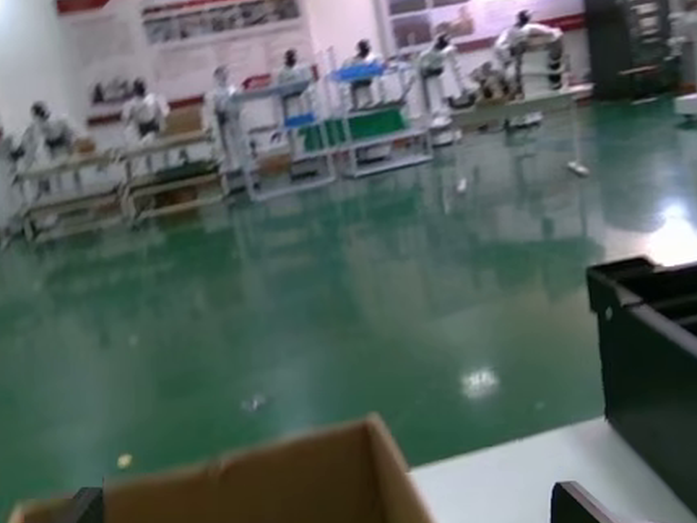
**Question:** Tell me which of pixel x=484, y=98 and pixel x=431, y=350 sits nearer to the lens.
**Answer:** Pixel x=431, y=350.

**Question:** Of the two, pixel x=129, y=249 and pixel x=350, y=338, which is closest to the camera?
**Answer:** Pixel x=350, y=338.

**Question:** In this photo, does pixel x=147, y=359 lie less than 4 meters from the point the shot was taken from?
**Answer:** Yes.

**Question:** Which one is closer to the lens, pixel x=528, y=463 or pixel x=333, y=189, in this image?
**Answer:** Pixel x=528, y=463.

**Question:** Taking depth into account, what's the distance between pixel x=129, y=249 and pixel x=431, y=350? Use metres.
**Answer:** 3.69 meters.

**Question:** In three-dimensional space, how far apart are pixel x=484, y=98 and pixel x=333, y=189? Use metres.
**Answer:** 2.11 meters.

